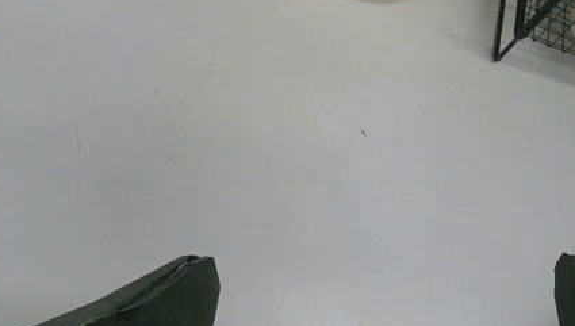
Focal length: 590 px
(1) Tell me how far into the scene pixel (64,6) sits, measured from the camera.
Solution: 42.9 cm
(2) In this image, is pixel (326,292) over 20 cm away from the camera?
Solution: yes
(3) Tell me how far into the scene pixel (176,302) sits, measured from the camera.
Solution: 12.7 cm
(4) Measured from the camera, is pixel (537,126) farther than pixel (429,317)?
Solution: yes
